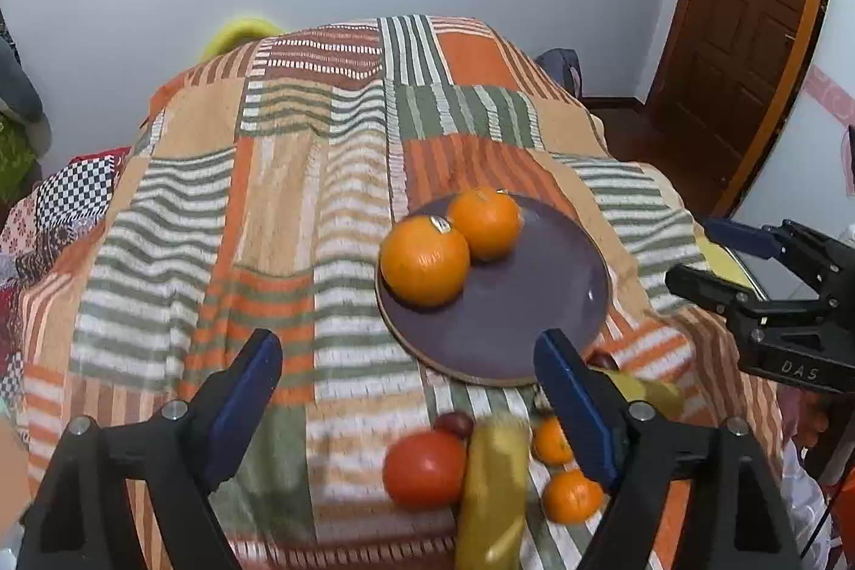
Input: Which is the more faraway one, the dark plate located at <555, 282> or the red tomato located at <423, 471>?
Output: the dark plate
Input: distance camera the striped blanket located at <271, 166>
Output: 37.6 centimetres
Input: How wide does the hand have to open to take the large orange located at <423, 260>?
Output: 6.5 centimetres
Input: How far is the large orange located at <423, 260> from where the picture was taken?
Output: 25.9 centimetres
